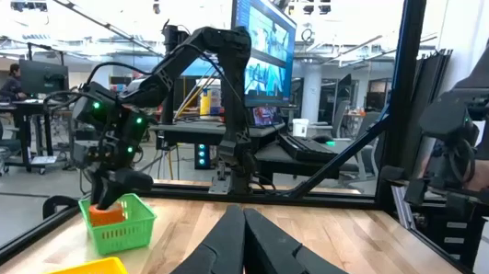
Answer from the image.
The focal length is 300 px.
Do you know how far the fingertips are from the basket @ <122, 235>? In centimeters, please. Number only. 41.4
